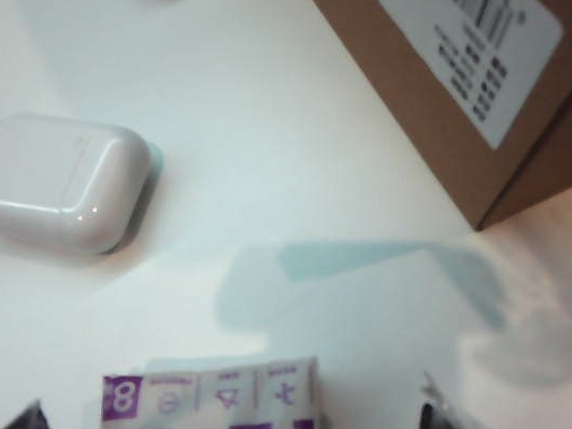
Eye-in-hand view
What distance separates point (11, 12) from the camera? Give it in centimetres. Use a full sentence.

Point (11, 12) is at a depth of 20.9 cm.

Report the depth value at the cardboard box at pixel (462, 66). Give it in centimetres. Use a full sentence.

In this image, the depth of the cardboard box at pixel (462, 66) is roughly 11.9 cm.

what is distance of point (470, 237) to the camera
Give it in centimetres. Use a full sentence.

In camera coordinates, point (470, 237) has a depth of 15.0 cm.

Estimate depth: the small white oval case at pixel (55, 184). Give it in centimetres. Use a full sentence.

The distance from the camera to the small white oval case at pixel (55, 184) comes out to 14.5 cm.

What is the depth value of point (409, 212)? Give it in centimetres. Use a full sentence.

The z-distance from the camera to point (409, 212) is 15.5 cm.

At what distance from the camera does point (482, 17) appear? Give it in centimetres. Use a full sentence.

Point (482, 17) appears at a camera distance of 10.6 cm.

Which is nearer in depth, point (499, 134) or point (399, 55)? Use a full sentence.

Between point (499, 134) and point (399, 55), the lens is nearest to point (499, 134).

